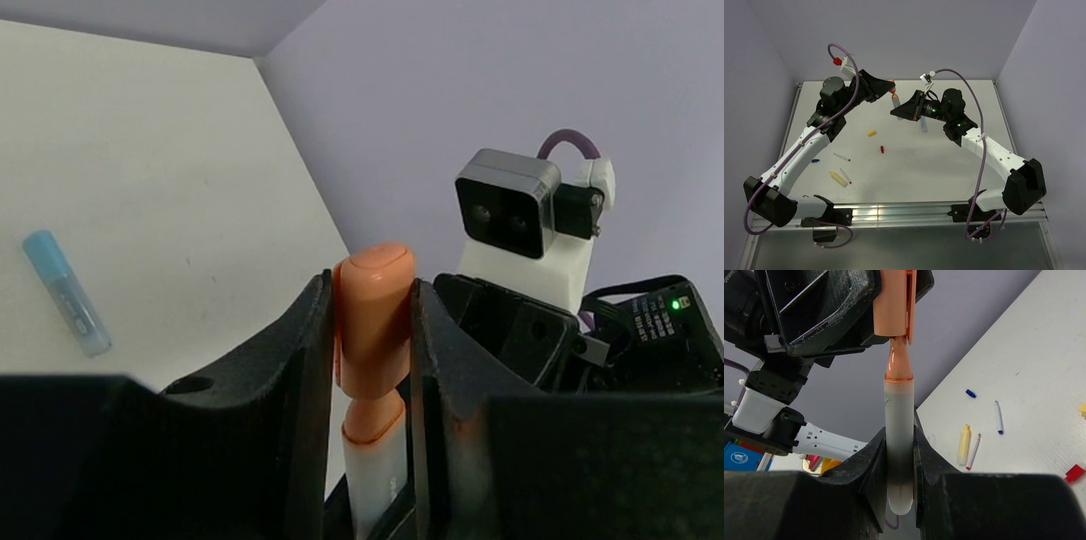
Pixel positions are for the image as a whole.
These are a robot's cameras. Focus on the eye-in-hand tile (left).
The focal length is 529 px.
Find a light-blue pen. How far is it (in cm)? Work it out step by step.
Location: (67, 291)
Edge pixels: (33, 234), (101, 353)
Size in pixels = √((101 − 33)² + (353 − 234)²) = 137 px
Actual size ≈ 11.8 cm
Distance from the camera = focal length × actual size ÷ size in pixels = 529 × 11.8 ÷ 137 = 45.6 cm
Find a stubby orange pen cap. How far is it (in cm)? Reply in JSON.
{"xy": [372, 320], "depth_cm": 13.6}
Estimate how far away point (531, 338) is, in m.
0.209
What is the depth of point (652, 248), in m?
0.680
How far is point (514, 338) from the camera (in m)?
0.212
